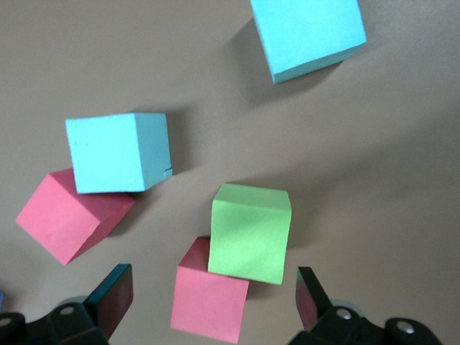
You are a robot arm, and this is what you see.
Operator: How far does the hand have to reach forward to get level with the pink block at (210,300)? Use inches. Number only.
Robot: 2.4
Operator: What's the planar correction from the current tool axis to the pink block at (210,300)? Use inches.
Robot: left 0.3, down 1.8
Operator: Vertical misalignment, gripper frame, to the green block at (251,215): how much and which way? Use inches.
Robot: up 1.1
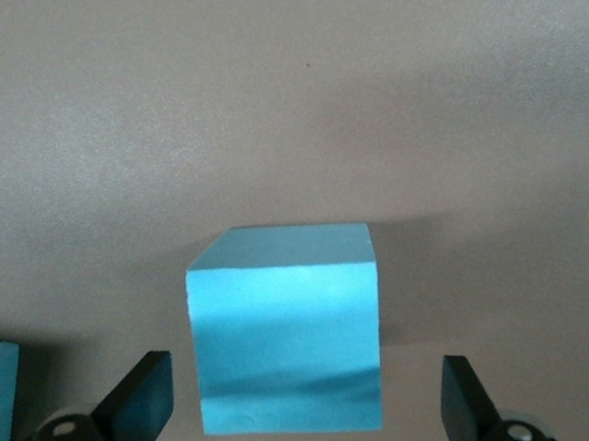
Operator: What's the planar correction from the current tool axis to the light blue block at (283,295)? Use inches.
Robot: left 0.3, up 1.4
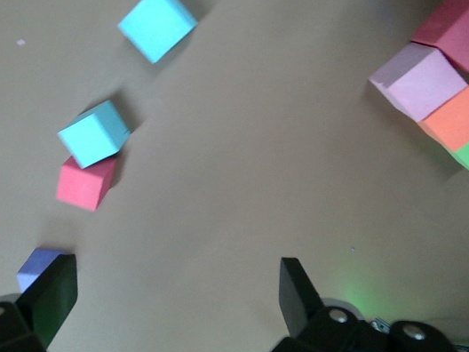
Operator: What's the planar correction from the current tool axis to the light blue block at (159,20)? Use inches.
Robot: left 1.4, up 7.1
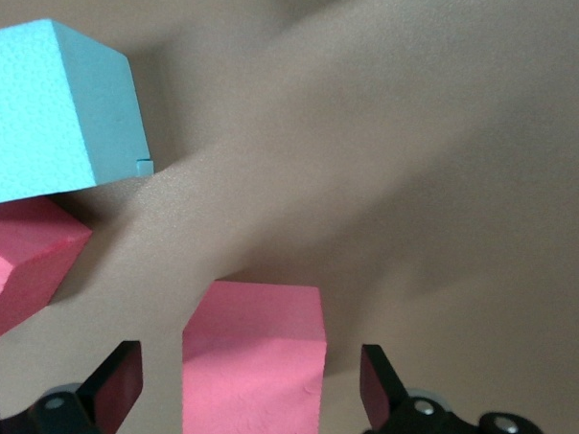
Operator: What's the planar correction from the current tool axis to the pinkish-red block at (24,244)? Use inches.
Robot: left 4.0, up 2.1
